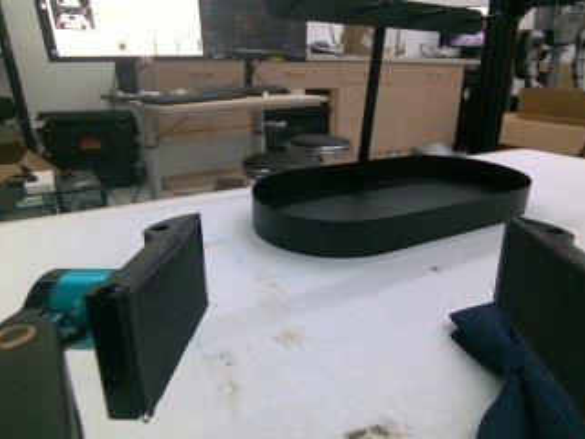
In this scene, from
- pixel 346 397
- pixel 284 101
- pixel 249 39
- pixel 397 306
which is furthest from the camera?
pixel 249 39

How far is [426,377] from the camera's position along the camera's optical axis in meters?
0.18

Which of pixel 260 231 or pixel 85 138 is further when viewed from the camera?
pixel 85 138

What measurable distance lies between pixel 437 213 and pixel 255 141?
182.6 cm

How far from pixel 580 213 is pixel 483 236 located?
0.14 m

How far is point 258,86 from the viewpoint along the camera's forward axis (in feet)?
6.26

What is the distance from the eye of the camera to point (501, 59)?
1438 mm

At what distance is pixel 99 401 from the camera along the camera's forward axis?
0.572 ft

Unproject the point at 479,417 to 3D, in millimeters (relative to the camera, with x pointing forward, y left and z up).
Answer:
(161, -78, -83)

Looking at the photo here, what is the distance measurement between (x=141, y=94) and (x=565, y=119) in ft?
6.38

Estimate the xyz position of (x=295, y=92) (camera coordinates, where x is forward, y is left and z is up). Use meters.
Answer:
(1.909, -0.016, 0.611)

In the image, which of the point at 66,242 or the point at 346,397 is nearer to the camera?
the point at 346,397

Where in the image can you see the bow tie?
(518, 388)

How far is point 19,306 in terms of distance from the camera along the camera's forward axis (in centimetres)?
24.5

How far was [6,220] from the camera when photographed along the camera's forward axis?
1.27 meters

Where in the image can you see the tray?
(392,207)

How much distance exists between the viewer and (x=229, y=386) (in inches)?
7.11

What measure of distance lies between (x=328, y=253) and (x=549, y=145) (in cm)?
198.4

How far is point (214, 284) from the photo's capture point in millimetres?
265
